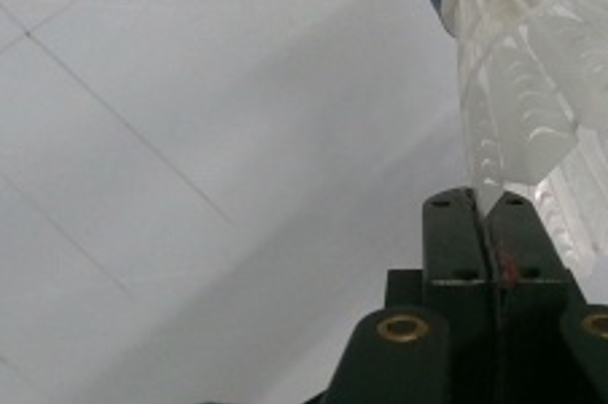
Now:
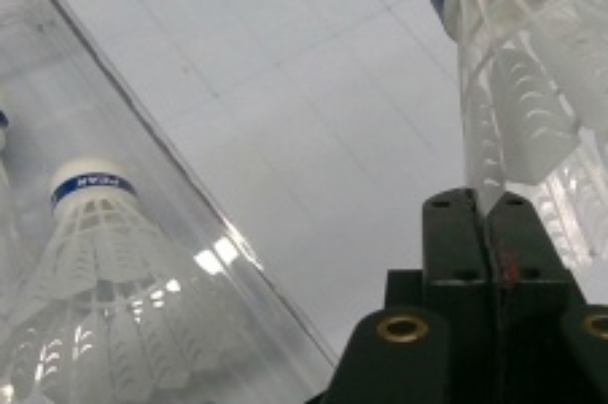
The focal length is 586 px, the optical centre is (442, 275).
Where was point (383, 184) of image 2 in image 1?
[40, 383]
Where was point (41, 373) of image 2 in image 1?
out of view
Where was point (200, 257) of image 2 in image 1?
out of view
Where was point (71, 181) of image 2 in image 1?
out of view
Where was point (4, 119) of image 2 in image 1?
out of view
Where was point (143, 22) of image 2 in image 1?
out of view
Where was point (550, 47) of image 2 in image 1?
moved
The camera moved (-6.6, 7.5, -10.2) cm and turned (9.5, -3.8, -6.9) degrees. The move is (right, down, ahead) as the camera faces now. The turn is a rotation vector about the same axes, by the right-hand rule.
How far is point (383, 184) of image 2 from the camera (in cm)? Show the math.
Same point in image 1: (40, 383)
Lens distortion: small
With the camera's turn undone = (40, 383) rotated by (-9.5, 3.8, 6.9) degrees = (65, 433)
Disparity in x = 65 - 383 = -318 px
Pixels from centre = 65 - 442 = -377 px
Depth = (focal length * move right - pixels from centre * move ahead) / disparity = (586 * (-6.6) - (-377) * (-10.2)) / (-318) = (-3867.6 - 3845.4) / (-318) = -7713 / (-318) = 24.3 cm
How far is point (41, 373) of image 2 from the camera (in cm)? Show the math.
Same point in image 1: out of view, so can't triangulate
Depth by eye: about 18.7 cm
